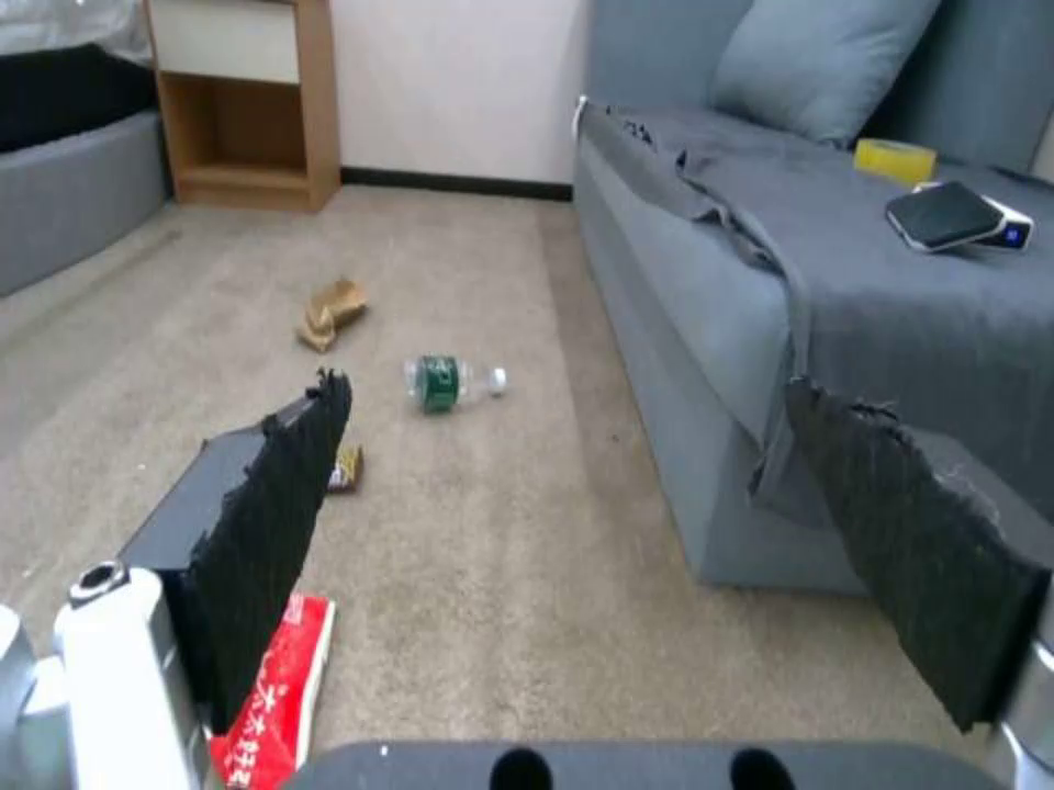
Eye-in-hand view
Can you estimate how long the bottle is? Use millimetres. 170 mm
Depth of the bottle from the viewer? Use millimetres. 841 mm
